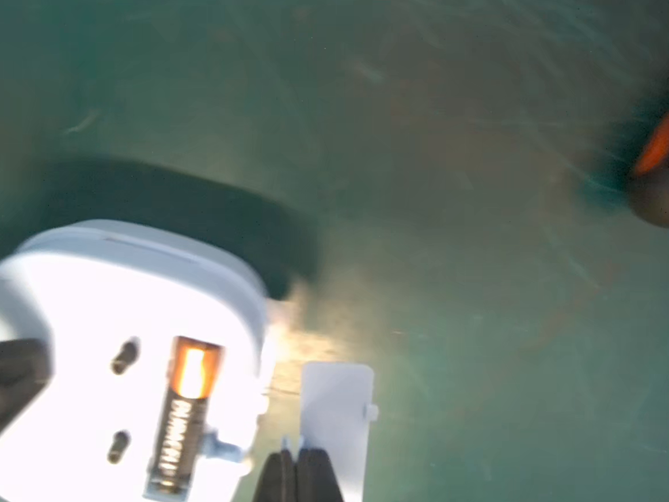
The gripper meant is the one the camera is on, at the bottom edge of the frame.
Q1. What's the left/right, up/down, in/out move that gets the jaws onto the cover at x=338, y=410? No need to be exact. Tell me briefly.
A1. About 9 mm right, 15 mm up and 7 mm forward.

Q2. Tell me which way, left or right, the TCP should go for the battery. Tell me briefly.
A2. Going by the photo, left.

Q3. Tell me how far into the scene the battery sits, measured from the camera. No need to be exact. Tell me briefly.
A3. Approximately 117 mm.

